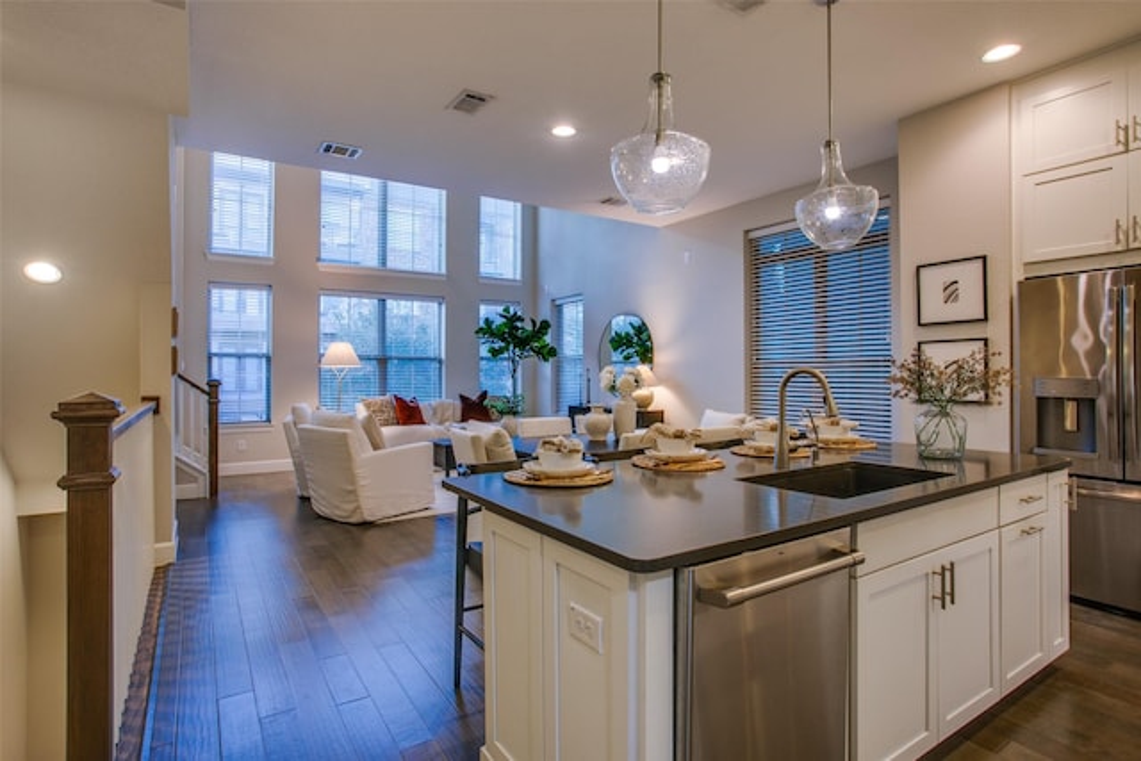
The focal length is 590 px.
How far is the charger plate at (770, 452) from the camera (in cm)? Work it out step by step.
Edges: (730, 450), (811, 453)
Physical span ≈ 35.0 cm
Span in the image = √((811 - 730)² + (453 - 450)²) = 81 px
Depth = focal length × physical span / span in the image = 590 × 35.0 / 81 = 254.9 cm
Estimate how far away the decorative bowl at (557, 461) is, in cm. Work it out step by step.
Edges: (535, 462), (584, 461)
Physical span ≈ 15.5 cm
Span in the image = √((584 - 535)² + (462 - 461)²) = 49 px
Depth = focal length × physical span / span in the image = 590 × 15.5 / 49 = 186.6 cm
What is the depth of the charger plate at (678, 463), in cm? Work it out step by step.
Edges: (631, 462), (724, 465)
Physical span ≈ 34.6 cm
Span in the image = √((724 - 631)² + (465 - 462)²) = 93 px
Depth = focal length × physical span / span in the image = 590 × 34.6 / 93 = 219.5 cm
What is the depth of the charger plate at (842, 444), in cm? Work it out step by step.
Edges: (816, 443), (877, 443)
Physical span ≈ 27.9 cm
Span in the image = 877 - 816 = 61 px
Depth = focal length × physical span / span in the image = 590 × 27.9 / 61 = 269.9 cm
